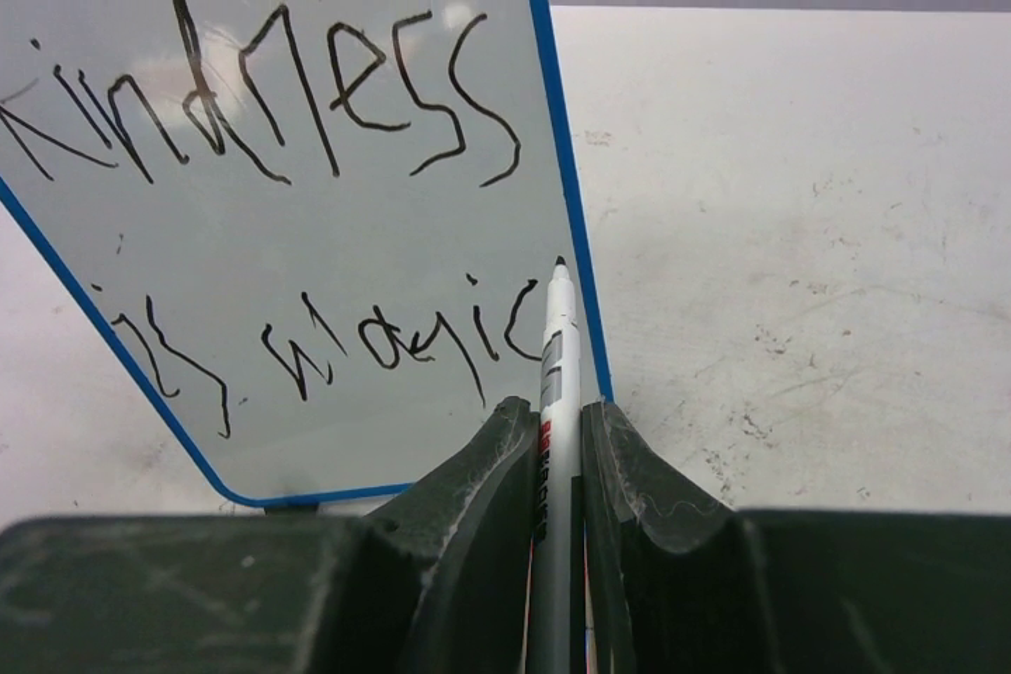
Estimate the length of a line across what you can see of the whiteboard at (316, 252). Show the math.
True size: about 21.3 cm
Endpoints: (41, 252), (587, 252)
Apparent size = 587 - 41 = 546 px
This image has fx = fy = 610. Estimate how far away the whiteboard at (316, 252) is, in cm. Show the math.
Depth = focal length * true size / apparent size = 610 * 21.3 / 546 = 23.8 cm
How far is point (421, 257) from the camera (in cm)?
23.8
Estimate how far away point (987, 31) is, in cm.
50.4
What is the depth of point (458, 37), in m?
0.194
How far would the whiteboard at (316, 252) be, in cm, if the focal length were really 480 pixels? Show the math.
Depth = focal length * true size / apparent size = 480 * 21.3 / 546 = 18.7 cm
